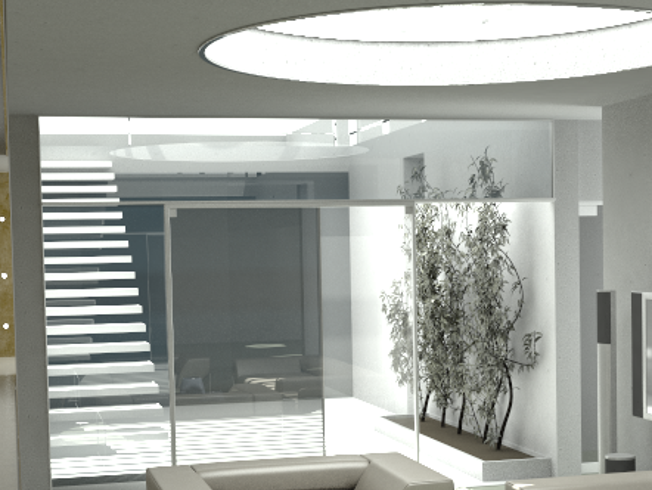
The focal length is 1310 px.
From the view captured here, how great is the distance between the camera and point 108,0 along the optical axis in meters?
4.98

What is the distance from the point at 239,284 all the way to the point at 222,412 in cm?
90

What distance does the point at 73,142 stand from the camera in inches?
352

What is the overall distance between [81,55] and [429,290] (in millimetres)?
6012

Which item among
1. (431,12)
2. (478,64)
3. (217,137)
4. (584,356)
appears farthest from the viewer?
(584,356)

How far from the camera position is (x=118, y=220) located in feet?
29.5

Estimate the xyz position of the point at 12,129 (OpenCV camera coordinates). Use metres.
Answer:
(-2.08, -0.76, 8.84)

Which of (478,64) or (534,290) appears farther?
(534,290)

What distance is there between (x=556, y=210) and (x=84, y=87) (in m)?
3.86

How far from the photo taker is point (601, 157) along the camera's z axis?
9848 mm

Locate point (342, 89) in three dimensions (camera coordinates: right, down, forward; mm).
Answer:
(102, -909, 7747)

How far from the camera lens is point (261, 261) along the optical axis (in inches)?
361

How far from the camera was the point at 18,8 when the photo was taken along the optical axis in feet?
16.7

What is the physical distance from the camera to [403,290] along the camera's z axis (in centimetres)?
942

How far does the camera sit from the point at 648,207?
8.28 metres

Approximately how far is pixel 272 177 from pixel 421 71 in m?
2.01

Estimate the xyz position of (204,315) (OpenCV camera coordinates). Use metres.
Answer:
(-0.84, 0.49, 9.08)

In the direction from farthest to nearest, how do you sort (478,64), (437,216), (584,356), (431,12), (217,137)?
(437,216) → (584,356) → (217,137) → (478,64) → (431,12)

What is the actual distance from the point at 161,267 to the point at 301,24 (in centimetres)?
255

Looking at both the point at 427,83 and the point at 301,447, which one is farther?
the point at 301,447

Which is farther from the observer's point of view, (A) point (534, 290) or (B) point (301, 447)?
(A) point (534, 290)

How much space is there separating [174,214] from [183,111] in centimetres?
72

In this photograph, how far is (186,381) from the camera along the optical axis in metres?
9.04
